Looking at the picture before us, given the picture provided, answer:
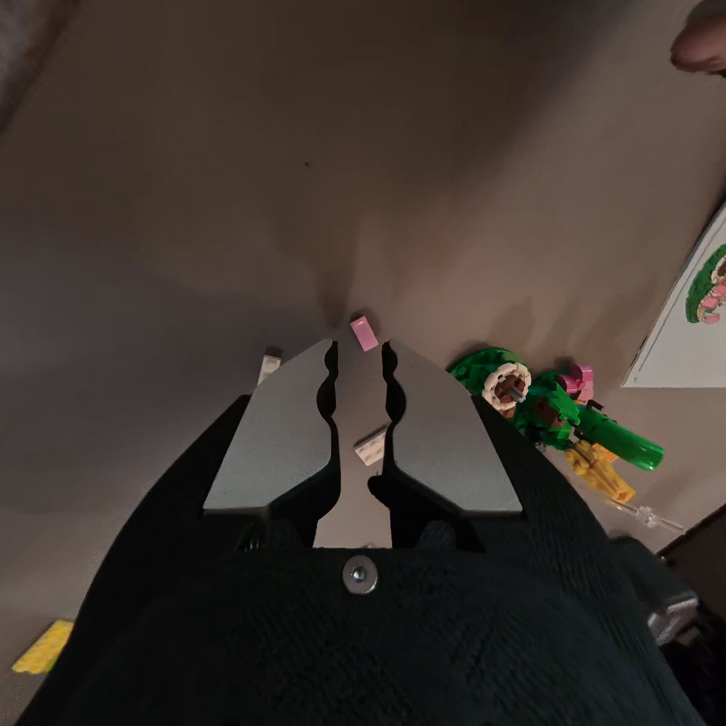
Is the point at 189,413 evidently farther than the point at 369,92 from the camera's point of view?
Yes

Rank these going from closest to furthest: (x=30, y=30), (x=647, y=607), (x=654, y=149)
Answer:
(x=30, y=30)
(x=654, y=149)
(x=647, y=607)

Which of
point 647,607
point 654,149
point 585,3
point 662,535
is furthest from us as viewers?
point 662,535

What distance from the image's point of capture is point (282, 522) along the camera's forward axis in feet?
0.198

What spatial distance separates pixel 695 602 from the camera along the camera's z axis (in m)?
0.257

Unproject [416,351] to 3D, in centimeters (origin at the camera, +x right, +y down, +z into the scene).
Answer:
(2.9, -0.7, 16.7)

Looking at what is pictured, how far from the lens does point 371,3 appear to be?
0.344 ft

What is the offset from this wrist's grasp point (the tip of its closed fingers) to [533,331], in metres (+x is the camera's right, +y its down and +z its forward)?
(0.100, -0.010, 0.034)

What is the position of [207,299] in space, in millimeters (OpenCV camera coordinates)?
(-68, -28, 132)

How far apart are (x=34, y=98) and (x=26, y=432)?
13.2 cm

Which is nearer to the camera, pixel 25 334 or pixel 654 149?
pixel 25 334

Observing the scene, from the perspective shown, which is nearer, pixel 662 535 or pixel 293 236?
pixel 293 236

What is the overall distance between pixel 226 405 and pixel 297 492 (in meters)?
0.105

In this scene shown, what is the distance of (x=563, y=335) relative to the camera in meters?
0.184

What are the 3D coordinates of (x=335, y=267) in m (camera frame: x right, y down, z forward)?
(-0.013, -0.044, 0.139)

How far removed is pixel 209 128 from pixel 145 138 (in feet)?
0.072

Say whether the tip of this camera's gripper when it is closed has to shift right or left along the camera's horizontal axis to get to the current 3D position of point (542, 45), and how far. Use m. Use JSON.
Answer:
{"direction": "right", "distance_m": 0.071}

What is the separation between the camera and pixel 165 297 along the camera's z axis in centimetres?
12.9

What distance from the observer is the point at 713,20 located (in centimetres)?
7.0

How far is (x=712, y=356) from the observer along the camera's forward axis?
22.1 cm

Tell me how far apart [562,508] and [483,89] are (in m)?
0.152

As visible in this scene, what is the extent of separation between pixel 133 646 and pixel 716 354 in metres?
0.342

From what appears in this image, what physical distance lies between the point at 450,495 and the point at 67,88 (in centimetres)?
16.6

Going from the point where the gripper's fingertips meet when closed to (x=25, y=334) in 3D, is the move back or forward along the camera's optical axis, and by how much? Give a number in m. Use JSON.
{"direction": "back", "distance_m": 0.022}

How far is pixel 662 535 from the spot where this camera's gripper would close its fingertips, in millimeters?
413

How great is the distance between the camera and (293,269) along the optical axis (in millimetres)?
135

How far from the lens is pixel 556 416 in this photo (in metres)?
0.165
